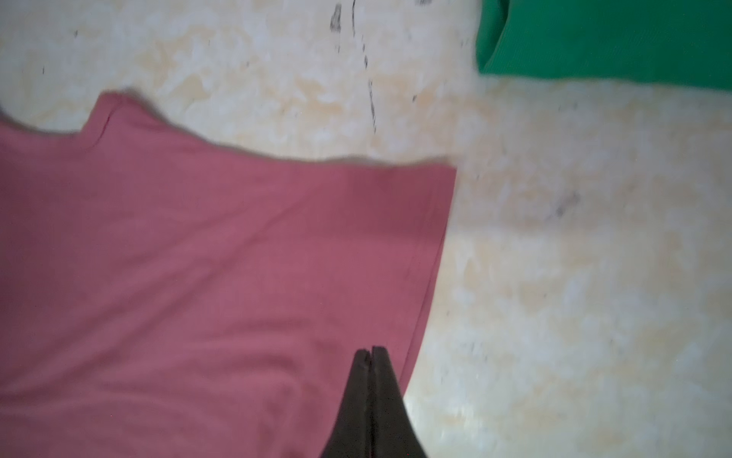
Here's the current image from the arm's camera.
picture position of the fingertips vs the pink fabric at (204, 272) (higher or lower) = lower
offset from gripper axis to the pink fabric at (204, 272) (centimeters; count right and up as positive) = [-14.0, -4.6]
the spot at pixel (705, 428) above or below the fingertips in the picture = below
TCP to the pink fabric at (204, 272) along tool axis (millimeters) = 118
